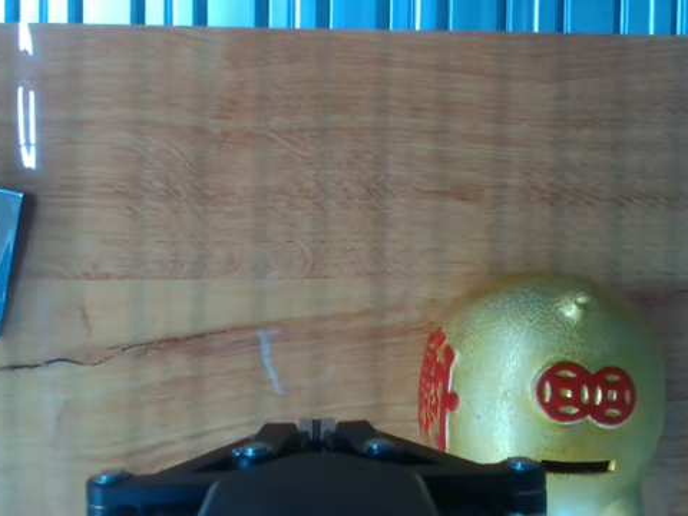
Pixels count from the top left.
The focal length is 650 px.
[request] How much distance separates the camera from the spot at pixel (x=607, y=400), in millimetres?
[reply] 325 millimetres
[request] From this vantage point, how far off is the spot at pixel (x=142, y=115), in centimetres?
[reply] 41.8 centimetres
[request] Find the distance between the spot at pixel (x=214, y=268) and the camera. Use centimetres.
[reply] 42.5 centimetres
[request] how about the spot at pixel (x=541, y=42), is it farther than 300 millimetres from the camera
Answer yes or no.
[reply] yes
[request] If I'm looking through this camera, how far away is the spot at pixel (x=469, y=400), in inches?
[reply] 13.5 inches
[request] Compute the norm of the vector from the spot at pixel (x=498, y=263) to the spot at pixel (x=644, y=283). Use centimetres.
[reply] 10.1 centimetres
